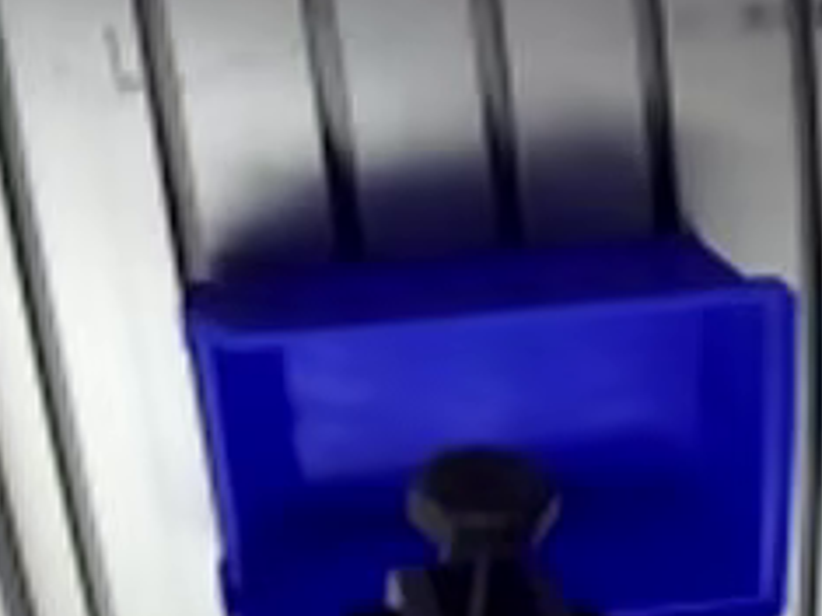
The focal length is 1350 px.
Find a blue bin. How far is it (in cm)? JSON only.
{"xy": [596, 362], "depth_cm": 42.0}
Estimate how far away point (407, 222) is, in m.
0.406
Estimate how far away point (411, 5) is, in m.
0.380
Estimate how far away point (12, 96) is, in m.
0.402
